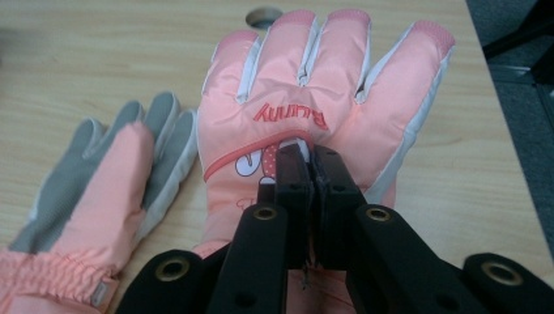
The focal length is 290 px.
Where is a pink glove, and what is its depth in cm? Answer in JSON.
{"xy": [294, 88], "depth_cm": 13.0}
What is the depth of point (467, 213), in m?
0.215
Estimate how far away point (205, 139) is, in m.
0.132
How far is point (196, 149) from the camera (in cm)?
23.2
